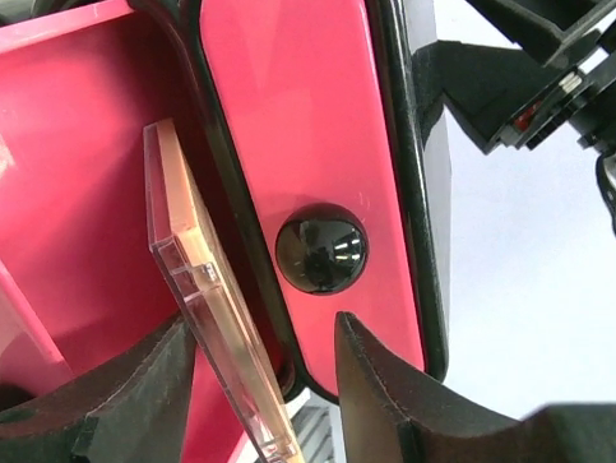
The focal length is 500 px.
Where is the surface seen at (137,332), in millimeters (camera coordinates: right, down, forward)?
(-67, 40, 192)

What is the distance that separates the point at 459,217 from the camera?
55.9cm

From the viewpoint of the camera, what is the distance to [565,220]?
527mm

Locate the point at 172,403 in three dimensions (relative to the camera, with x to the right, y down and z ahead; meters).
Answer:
(-0.032, 0.040, 0.113)

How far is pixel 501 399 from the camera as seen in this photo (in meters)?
0.556

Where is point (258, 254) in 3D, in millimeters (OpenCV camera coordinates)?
(-19, 9, 185)

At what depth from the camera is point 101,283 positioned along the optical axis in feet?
0.578

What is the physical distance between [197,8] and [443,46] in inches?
8.93

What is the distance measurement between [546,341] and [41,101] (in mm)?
537

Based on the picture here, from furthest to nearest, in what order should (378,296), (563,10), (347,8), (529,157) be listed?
1. (529,157)
2. (563,10)
3. (378,296)
4. (347,8)

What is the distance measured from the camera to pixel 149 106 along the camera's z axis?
7.63 inches

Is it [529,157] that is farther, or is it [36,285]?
[529,157]

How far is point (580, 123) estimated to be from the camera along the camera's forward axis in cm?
27.5

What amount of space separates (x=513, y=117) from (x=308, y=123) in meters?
0.184

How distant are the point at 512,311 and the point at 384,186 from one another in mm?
446

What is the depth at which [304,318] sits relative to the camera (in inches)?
7.76

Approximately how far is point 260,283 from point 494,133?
0.664ft

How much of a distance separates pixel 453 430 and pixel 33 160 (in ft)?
0.473

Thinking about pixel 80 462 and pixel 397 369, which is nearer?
pixel 80 462

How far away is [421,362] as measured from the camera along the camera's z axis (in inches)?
7.72

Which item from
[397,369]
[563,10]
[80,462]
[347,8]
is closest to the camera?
[80,462]

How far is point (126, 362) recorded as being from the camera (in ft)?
0.324
